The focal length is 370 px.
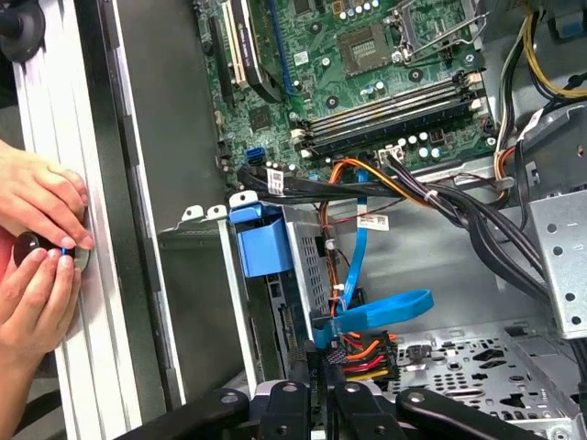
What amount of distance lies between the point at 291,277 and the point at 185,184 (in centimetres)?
12.2

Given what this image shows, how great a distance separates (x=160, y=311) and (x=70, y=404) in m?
0.36

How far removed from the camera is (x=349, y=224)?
299 millimetres

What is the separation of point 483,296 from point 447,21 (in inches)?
9.31

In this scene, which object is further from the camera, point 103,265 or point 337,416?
point 103,265

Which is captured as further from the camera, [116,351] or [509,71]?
[116,351]

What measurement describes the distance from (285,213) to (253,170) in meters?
0.12

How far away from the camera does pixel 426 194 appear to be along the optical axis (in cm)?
25.3

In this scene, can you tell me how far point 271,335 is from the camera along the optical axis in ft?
0.67

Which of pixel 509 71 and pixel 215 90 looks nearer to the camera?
pixel 509 71

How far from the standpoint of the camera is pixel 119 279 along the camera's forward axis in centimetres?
21.2

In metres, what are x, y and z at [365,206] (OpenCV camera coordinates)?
(0.057, -0.014, 0.283)

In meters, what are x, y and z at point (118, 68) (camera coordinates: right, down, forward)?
(-0.108, -0.098, 0.224)

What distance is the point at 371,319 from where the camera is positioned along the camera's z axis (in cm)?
16.1

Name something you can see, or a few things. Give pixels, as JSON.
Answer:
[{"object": "red-and-yellow power connector", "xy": [362, 349]}, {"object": "blue data cable", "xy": [385, 307]}]

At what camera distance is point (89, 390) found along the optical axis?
1.445 ft

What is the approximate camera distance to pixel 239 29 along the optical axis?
0.29 m

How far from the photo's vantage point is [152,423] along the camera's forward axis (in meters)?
0.09
